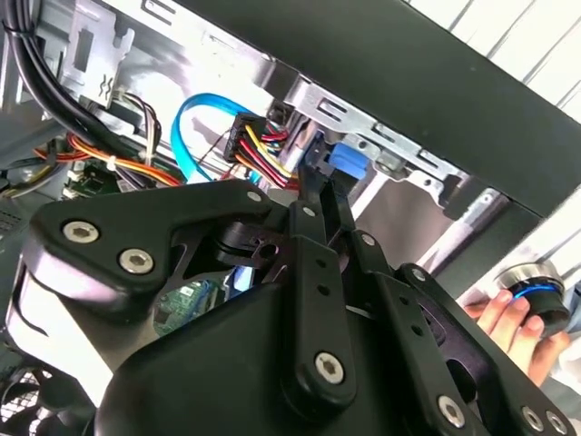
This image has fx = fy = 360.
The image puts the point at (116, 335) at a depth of 6.7 cm.
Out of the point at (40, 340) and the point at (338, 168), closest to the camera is the point at (40, 340).
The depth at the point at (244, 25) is 11.9 cm.
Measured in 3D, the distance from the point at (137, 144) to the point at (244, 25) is 23.0 cm.
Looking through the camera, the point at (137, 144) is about 31.5 cm away.
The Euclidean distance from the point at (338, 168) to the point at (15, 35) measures 15.2 cm.
